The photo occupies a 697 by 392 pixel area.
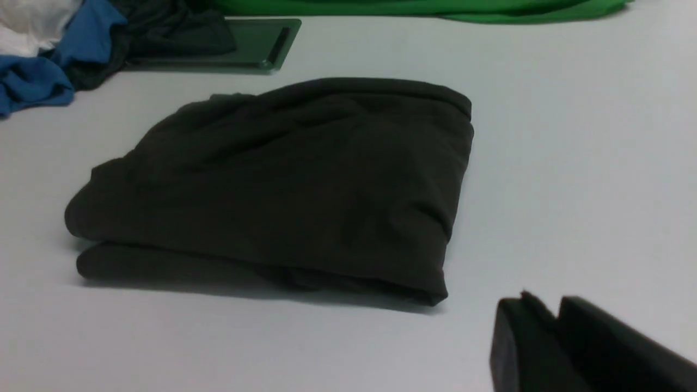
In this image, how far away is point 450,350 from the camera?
1.120 ft

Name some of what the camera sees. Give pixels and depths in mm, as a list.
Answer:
- shirt (294,185): 394 mm

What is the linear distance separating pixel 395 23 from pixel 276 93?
0.211 m

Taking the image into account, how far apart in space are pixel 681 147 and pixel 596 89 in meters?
0.096

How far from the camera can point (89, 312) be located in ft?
1.303

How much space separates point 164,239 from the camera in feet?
1.264

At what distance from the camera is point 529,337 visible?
0.321 feet

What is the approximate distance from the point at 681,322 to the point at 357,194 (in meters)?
0.240

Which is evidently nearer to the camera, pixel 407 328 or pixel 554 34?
pixel 407 328

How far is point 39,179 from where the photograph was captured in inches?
19.64

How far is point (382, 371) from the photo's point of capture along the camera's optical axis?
33.8 cm

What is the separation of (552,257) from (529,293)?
0.038 m

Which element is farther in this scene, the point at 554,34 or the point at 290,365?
the point at 554,34

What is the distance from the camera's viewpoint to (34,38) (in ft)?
1.904

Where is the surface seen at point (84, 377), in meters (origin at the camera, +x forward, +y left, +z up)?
(0.366, 0.194, -0.129)

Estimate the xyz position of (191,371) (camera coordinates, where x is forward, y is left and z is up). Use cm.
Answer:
(35.6, 11.2, -12.1)

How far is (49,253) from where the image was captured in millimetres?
441
